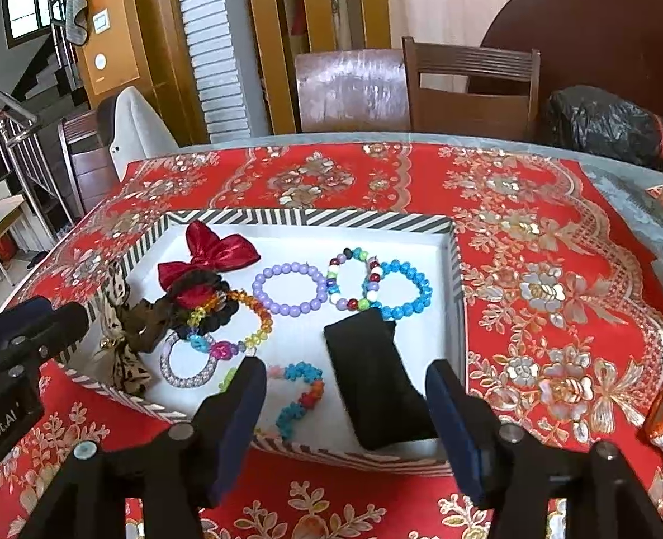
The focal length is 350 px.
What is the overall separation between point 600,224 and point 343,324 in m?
0.362

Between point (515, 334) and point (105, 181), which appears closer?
point (515, 334)

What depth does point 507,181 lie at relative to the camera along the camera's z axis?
43.2 cm

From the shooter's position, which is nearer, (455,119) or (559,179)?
(559,179)

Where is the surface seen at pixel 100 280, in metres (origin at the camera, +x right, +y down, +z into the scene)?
(-0.296, 0.012, 0.366)

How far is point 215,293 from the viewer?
29.1 centimetres

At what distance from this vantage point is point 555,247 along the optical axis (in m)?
0.317

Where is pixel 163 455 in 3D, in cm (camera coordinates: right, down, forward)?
(-4.1, 4.4, 6.6)

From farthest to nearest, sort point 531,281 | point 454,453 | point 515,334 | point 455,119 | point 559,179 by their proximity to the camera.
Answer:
point 455,119 → point 559,179 → point 531,281 → point 515,334 → point 454,453

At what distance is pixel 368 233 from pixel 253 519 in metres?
0.271

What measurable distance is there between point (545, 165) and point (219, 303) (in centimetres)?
51.6

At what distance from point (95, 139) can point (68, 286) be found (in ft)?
2.863

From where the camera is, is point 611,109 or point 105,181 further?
point 105,181

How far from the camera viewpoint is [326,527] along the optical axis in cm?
15.8

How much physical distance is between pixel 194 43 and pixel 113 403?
1.202 meters

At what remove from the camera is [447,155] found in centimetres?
50.0

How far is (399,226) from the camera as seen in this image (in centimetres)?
32.8

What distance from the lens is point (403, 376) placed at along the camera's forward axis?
192 mm

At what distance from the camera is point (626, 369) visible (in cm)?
19.5

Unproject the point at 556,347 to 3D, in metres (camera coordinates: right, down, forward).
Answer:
(0.181, 0.062, 0.228)

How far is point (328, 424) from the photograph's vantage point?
8.25 inches

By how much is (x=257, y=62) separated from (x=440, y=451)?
1345 millimetres

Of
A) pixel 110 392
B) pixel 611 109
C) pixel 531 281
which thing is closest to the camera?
pixel 110 392
